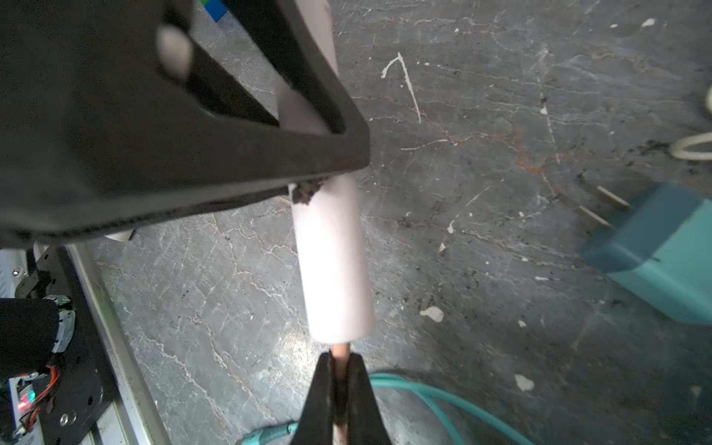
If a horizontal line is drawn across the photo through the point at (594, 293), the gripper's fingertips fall below it.
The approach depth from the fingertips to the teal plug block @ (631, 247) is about 3.2 cm.
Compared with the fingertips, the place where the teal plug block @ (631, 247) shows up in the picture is higher.
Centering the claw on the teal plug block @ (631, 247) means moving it 12.6 cm right and 3.0 cm up.
